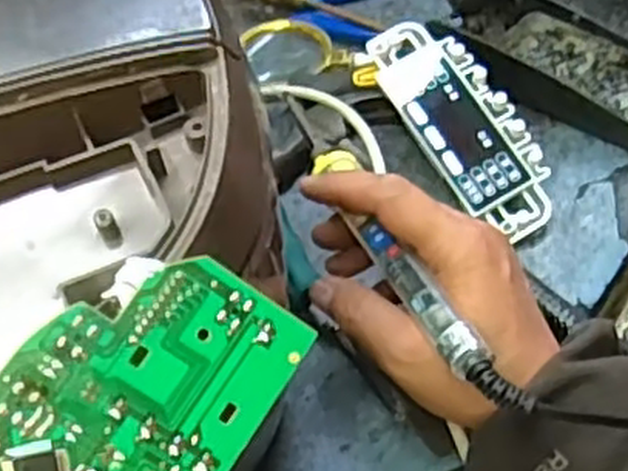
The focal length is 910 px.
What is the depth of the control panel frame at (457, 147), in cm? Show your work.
Edge pixels: (394, 25), (540, 232)
Physical size ≈ 15.3 cm
Size in pixels = √((540 − 394)² + (232 − 25)²) = 253 px
Depth = focal length × physical size / size in pixels = 910 × 15.3 / 253 = 55.0 cm
